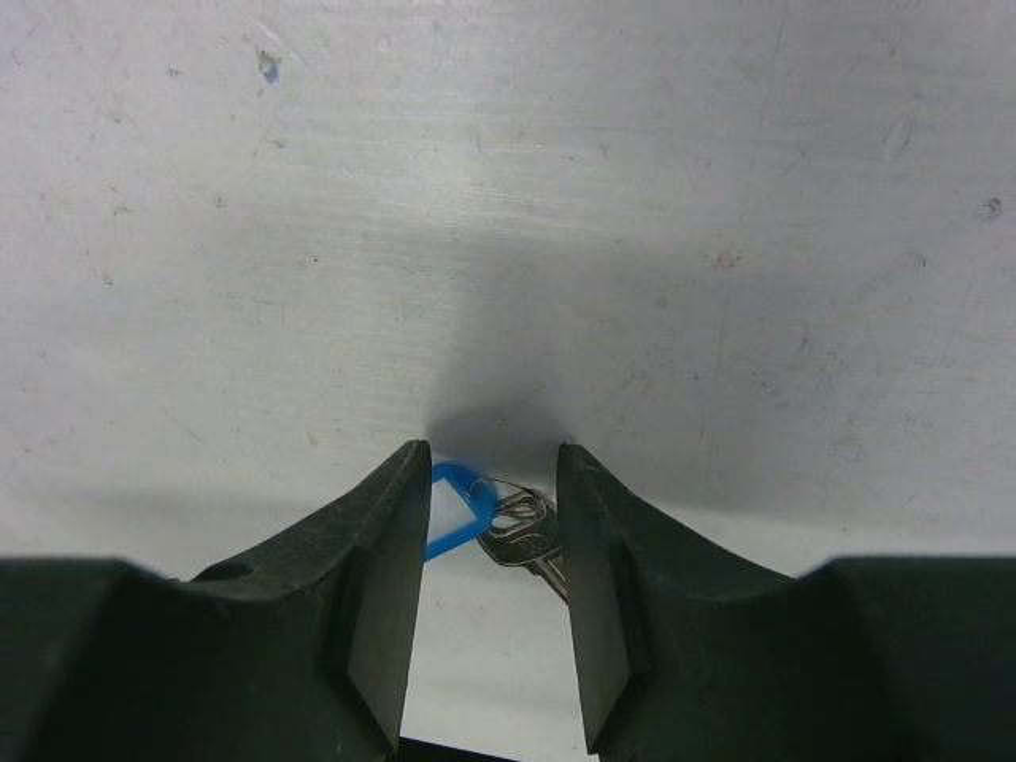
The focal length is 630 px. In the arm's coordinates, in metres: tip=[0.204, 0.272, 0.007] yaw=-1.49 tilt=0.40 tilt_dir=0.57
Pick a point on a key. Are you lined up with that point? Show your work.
Key: pixel (524, 535)
Going straight down, the gripper lands at: (496, 446)
Offset right in the picture ≈ 0.008 m
Offset up in the picture ≈ -0.029 m
Picture right, in the arm's axes = (cos(yaw), sin(yaw)) = (cos(-1.49), sin(-1.49)) = (0.081, -0.997)
Picture up, in the arm's axes = (-sin(yaw), cos(yaw)) = (0.997, 0.081)
Move = offset right × picture right + offset up × picture up = 0.008 × (0.081, -0.997) + (-0.029) × (0.997, 0.081) = (-0.028, -0.010) m
Goal = tip + move = (0.204, 0.272) + (-0.028, -0.010) = (0.176, 0.262) m
Distance to move = √((-0.028)² + (-0.010)²) = 0.030 m
Lined up (within 0.02 m)? 0.030 ≥ 0.02, so no
